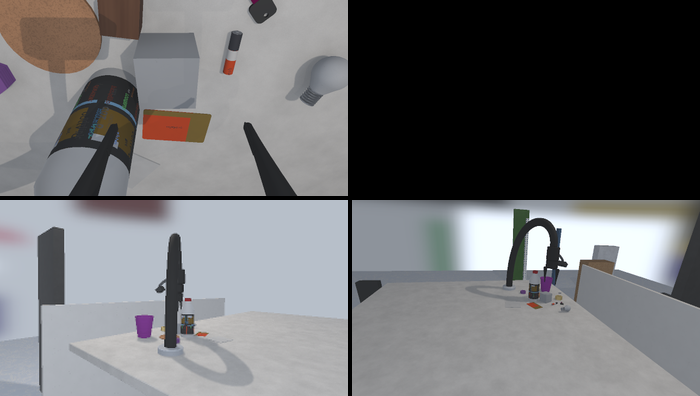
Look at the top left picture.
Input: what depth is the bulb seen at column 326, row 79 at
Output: 8.3 inches
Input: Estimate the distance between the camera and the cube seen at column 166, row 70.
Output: 7.0 inches
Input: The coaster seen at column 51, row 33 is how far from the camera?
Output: 8.1 inches
